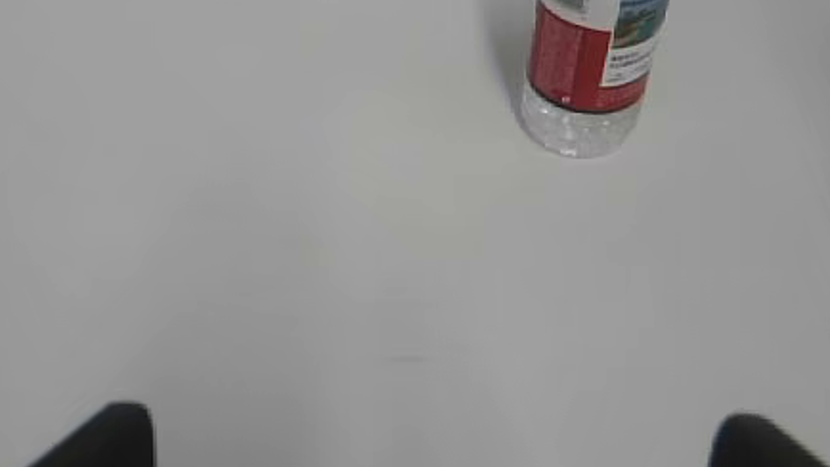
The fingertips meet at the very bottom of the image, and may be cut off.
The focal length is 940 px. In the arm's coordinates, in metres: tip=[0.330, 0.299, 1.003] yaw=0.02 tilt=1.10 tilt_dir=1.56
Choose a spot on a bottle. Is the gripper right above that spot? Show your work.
Bottle: pixel (597, 18)
Where the gripper would land: below the picture
Gap right in the picture ≈ 0.083 m
Gap up in the picture ≈ 0.298 m
Picture right, in the arm's axes = (cos(yaw), sin(yaw)) = (cos(0.02), sin(0.02)) = (1.000, 0.020)
Picture up, in the arm's axes = (-sin(yaw), cos(yaw)) = (-0.020, 1.000)
Move = gap right * picture right + gap up * picture up = 0.083 * (1.000, 0.020) + 0.298 * (-0.020, 1.000) = (0.077, 0.300) m
Goal = tip + move = (0.330, 0.299) + (0.077, 0.300) = (0.407, 0.599) m
Length of the move = sqrt(0.077^2 + 0.300^2) = 0.310 m
Lined up (within 0.02 m)? 0.310 >= 0.02, so no
